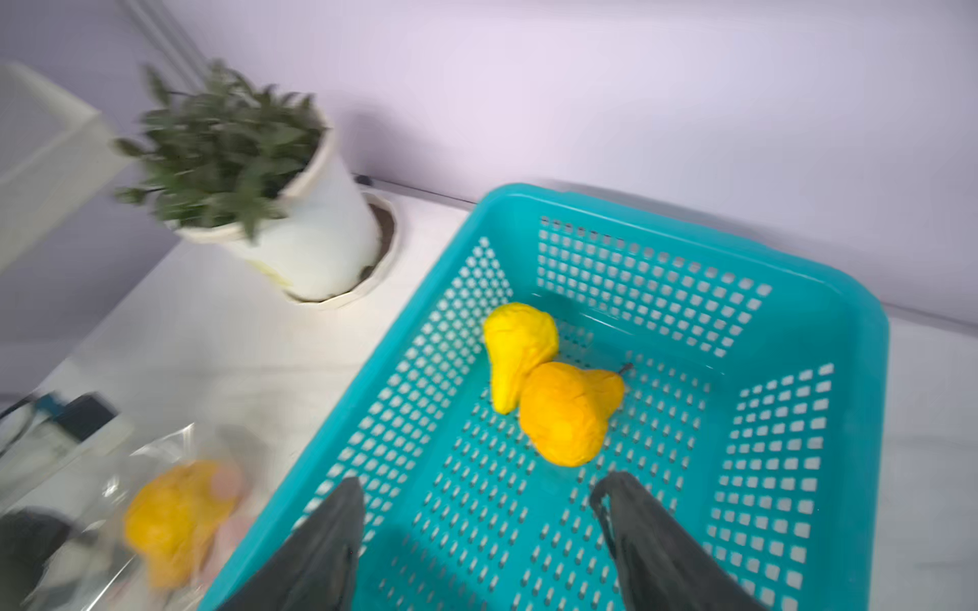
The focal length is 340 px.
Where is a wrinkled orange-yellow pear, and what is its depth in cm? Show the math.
Pixel: (521, 329)
Opposite edges: (490, 360), (557, 352)
Size in the image = √((557 - 490)² + (360 - 352)²) = 67 px
Real size ≈ 5.5 cm
Distance = focal length × real size / size in the image = 340 × 5.5 / 67 = 27.9 cm
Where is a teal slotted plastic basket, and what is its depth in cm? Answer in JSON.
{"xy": [749, 334], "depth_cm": 25.1}
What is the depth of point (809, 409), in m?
0.195
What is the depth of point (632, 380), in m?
0.296
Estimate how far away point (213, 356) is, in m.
0.403
